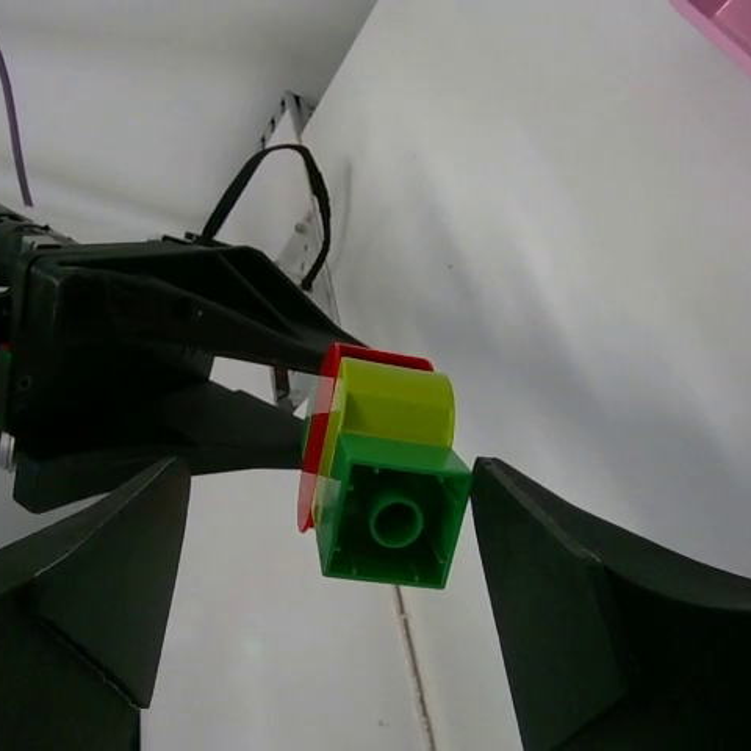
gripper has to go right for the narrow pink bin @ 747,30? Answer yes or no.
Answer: yes
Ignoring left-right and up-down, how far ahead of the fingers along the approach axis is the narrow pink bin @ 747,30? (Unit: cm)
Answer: Around 23.4 cm to go.
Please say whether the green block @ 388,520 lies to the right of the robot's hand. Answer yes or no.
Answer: yes
